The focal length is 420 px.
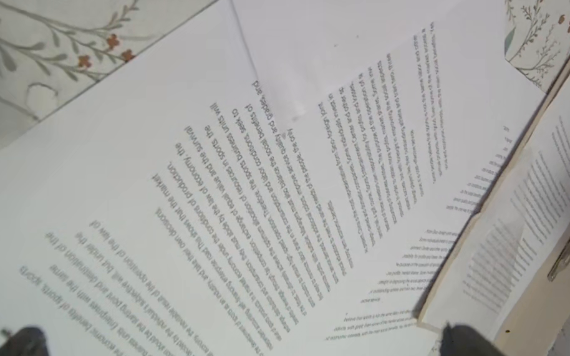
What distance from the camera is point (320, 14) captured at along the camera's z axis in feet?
0.540

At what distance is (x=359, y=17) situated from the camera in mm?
179

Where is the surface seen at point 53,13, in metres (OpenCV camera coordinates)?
(-0.066, -0.044, 0.108)

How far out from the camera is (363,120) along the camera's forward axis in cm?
21.1

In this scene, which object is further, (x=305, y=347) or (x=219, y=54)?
(x=305, y=347)

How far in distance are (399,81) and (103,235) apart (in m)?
0.154

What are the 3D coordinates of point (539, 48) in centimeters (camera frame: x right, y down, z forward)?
(17.5, -8.6, 29.4)

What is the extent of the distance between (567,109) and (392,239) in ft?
0.700

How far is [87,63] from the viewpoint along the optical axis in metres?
0.120

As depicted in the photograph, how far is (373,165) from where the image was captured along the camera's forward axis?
232 millimetres

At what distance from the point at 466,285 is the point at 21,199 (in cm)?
36.3

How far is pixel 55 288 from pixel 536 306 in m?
0.586

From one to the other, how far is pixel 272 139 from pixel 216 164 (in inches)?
1.07

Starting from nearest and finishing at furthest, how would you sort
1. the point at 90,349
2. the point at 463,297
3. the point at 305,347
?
the point at 90,349, the point at 305,347, the point at 463,297

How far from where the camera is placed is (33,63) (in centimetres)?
11.2

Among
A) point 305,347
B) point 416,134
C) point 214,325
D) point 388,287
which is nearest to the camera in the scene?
point 214,325

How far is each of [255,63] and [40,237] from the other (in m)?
0.093

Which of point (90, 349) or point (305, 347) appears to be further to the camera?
point (305, 347)

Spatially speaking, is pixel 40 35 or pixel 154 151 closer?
pixel 40 35

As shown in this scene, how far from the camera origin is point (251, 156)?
17.6cm

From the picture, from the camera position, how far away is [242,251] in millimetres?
200

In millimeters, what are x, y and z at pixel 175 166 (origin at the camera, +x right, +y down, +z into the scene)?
(-42, -5, 156)

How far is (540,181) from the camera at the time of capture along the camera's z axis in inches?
15.70
